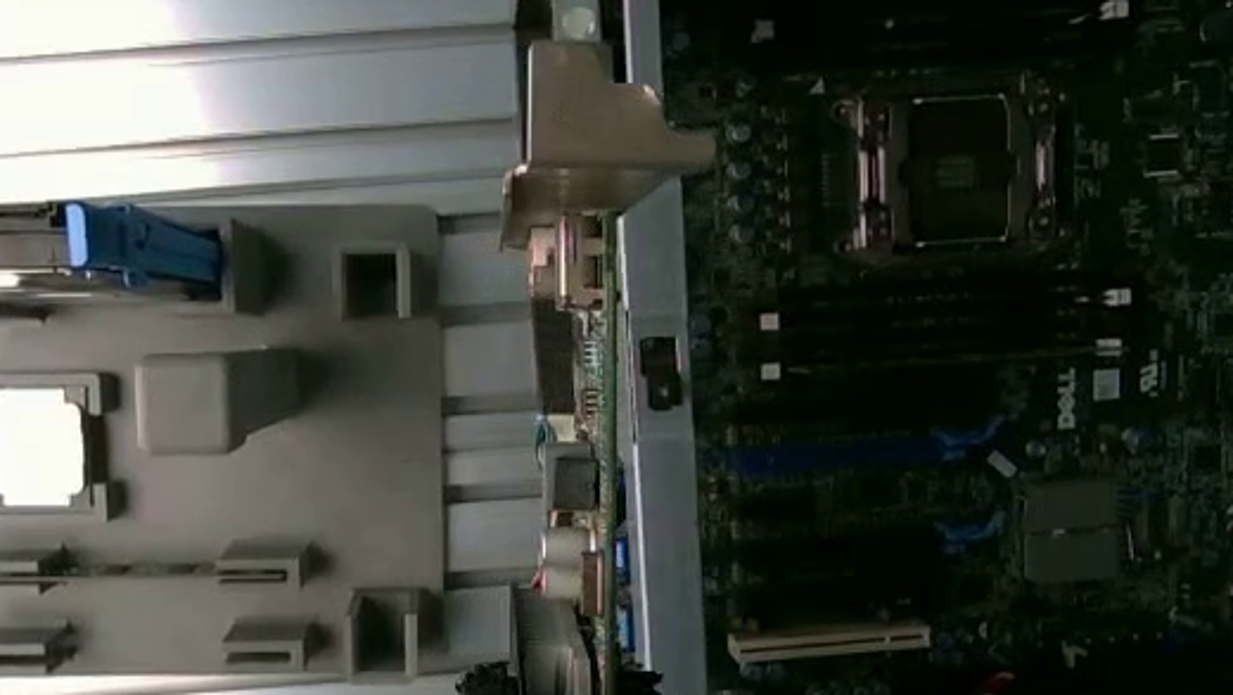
[request] Pushing the motherboard at 978,221 leftward: does that bring it nearer the image centre?
[1] no
[2] yes
[reply] 2
[request] To centre the CPU socket, which direction would be productive to pan, left or right?
[1] right
[2] left
[reply] 1
[request] If the arm reached for the image centre instead of the CPU socket, which way would it need to shift to reach the CPU socket, right or left?
[1] left
[2] right
[reply] 2
[request] I want a half-size crop that excludes the part of the motherboard at 978,221. Which half do I discard, left or right?
[1] left
[2] right
[reply] 2
